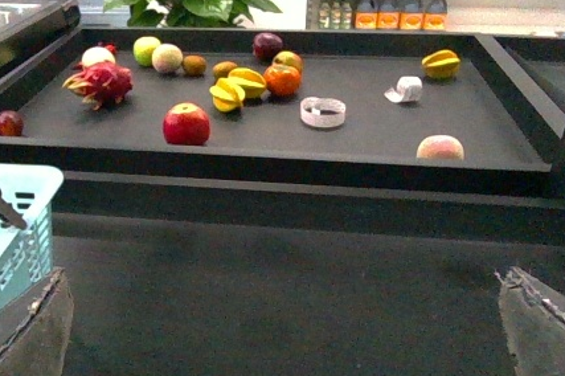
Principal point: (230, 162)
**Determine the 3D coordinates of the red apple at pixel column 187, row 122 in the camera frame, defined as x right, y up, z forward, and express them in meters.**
(-0.086, 0.079, 1.034)

